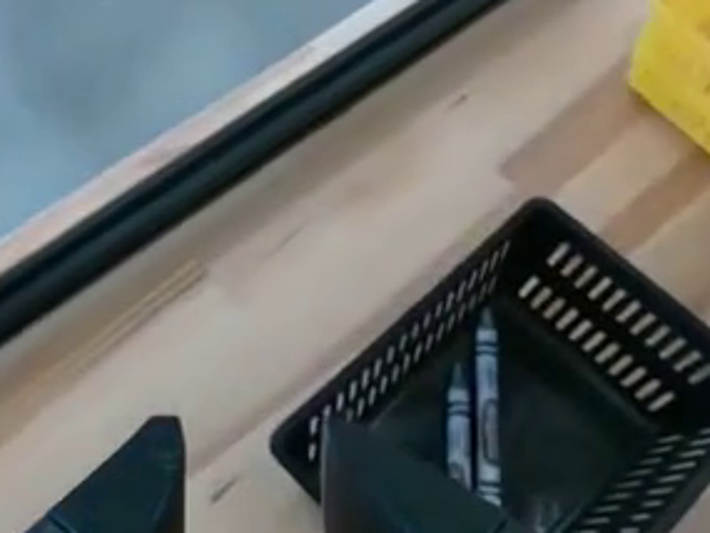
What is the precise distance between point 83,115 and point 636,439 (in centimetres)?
124.9

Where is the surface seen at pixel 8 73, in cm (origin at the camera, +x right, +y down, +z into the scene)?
(-63.4, -35.9, 141.5)

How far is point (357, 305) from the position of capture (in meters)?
0.366

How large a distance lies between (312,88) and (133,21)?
1250 mm

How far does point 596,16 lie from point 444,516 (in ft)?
1.452

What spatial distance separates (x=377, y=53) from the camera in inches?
16.37

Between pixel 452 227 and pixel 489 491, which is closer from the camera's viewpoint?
pixel 489 491

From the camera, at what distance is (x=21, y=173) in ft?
4.346

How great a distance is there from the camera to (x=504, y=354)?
1.197 feet

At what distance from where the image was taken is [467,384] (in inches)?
13.86

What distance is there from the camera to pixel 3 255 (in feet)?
1.095

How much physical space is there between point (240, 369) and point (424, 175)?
13.5 cm

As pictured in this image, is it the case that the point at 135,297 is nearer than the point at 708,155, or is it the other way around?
the point at 135,297

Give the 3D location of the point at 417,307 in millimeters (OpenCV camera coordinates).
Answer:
(22, 16, 311)

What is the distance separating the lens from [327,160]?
40.0 cm

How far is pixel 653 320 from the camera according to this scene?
338 millimetres

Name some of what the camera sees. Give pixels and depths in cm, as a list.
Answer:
- black frame rail [130,237]: 35.2 cm
- black bin [531,402]: 35.7 cm

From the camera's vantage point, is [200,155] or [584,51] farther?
[584,51]
